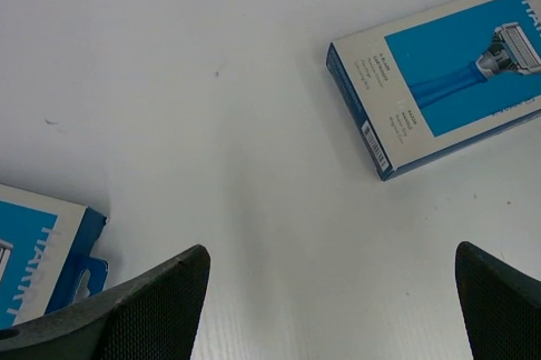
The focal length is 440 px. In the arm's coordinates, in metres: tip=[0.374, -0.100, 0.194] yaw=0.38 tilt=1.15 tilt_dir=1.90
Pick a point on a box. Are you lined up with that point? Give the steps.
Box: at (433, 80)
Where the gripper would land, going straight down: (303, 286)
Gap right in the picture: about 0.096 m
Gap up in the picture: about 0.153 m
Picture right, in the arm's axes = (cos(yaw), sin(yaw)) = (cos(0.38), sin(0.38)) = (0.929, 0.371)
Picture up, in the arm's axes = (-sin(yaw), cos(yaw)) = (-0.371, 0.929)
Move = gap right * picture right + gap up * picture up = 0.096 * (0.929, 0.371) + 0.153 * (-0.371, 0.929) = (0.032, 0.178) m
Goal = tip + move = (0.374, -0.100) + (0.032, 0.178) = (0.406, 0.078) m
Length of the move = sqrt(0.032^2 + 0.178^2) = 0.181 m
Lined up (within 0.02 m)? 0.181 >= 0.02, so no
